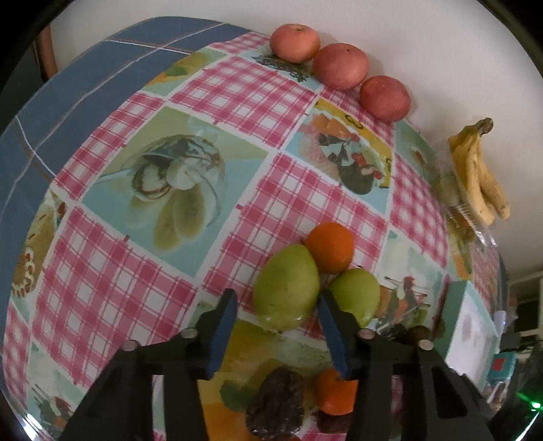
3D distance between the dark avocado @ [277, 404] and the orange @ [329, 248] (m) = 0.11
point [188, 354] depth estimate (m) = 0.06
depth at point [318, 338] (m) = 0.14
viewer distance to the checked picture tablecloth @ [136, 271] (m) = 0.12
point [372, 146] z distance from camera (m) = 0.21
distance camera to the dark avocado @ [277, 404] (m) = 0.10
